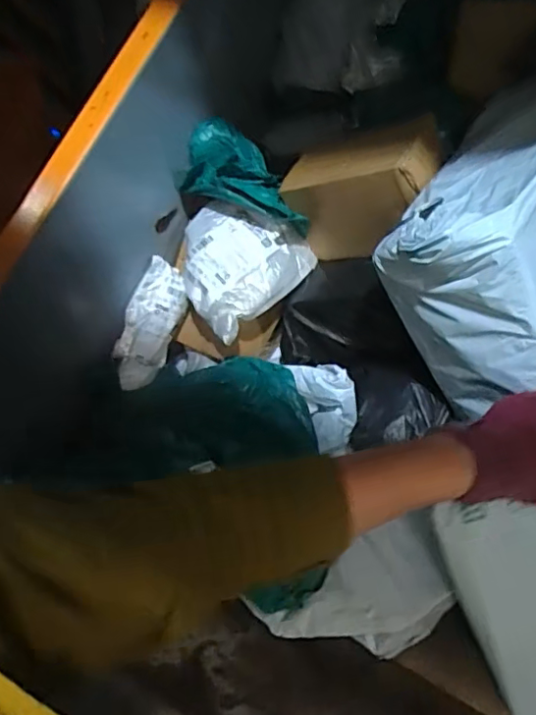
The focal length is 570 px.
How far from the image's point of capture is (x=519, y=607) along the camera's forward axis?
0.472 metres

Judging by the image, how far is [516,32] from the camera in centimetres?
62.5

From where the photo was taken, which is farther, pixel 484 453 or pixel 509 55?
pixel 509 55

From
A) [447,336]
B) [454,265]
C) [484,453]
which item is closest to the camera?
[484,453]

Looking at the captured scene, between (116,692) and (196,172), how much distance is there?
0.530 m

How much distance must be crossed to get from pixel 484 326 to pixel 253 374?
27.4 centimetres

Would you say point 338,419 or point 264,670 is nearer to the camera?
point 264,670

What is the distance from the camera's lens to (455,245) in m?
0.416

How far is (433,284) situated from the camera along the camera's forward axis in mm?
468

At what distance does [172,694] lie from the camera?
1.584ft

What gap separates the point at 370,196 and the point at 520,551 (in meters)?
0.353

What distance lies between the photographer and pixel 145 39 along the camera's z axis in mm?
566

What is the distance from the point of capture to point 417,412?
0.574 metres

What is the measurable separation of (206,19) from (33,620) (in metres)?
0.606

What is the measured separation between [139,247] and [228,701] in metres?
0.548

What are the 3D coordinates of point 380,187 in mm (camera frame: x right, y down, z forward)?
(114, -173, 563)

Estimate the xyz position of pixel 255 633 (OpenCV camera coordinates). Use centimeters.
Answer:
(-1.2, 26.8, 57.0)

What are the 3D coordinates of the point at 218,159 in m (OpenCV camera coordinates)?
(-0.061, -0.242, 0.681)

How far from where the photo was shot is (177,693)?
1.588ft

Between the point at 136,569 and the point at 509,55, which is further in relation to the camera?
the point at 509,55

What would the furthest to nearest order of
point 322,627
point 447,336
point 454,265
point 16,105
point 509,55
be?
point 16,105
point 509,55
point 322,627
point 447,336
point 454,265

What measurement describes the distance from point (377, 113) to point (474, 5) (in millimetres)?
157

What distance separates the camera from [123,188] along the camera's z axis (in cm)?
75.9
